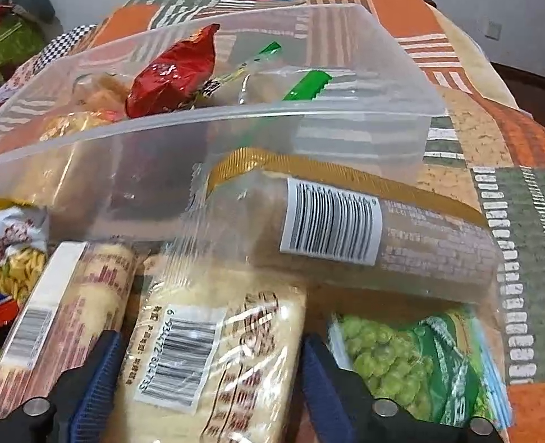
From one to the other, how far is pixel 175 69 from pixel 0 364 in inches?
6.20

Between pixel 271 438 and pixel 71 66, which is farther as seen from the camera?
pixel 71 66

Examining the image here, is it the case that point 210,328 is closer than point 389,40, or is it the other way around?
point 210,328

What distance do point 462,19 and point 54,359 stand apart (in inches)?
72.15

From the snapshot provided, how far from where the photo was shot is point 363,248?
10.4cm

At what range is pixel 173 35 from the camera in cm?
22.6

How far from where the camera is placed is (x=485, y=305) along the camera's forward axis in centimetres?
13.2

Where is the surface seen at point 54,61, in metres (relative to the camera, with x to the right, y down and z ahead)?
(-0.176, -0.143, 0.229)

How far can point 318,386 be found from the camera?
0.090 meters

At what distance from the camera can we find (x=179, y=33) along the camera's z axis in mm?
225

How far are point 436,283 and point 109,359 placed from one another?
4.37 inches

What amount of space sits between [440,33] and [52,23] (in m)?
1.764

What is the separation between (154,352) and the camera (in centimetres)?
9.3

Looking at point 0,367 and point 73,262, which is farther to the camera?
point 73,262

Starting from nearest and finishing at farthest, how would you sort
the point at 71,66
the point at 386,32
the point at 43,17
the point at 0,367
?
the point at 0,367
the point at 386,32
the point at 71,66
the point at 43,17

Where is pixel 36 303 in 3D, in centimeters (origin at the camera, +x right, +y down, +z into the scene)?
(-9.3, 3.1, 11.2)

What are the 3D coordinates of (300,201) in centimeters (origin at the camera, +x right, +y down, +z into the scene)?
(0.8, -0.6, 9.9)

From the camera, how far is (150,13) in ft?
1.920

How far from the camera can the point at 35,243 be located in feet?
0.474

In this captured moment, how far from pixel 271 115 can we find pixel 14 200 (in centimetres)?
13.9

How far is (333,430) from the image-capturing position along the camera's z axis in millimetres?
76

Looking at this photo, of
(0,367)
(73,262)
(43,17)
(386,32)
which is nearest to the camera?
(0,367)

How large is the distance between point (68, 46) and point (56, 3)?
0.801m
